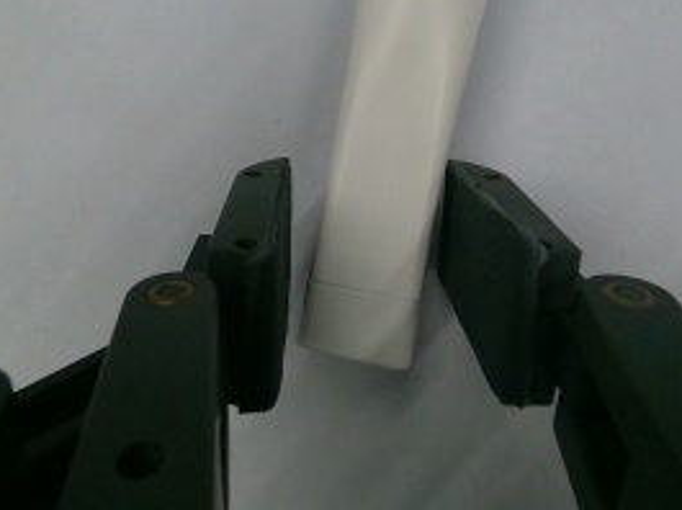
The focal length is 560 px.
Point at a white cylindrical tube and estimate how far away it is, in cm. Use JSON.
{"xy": [407, 135], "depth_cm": 9.1}
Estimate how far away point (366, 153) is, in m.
0.09
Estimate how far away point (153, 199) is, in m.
0.13
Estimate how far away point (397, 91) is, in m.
0.09
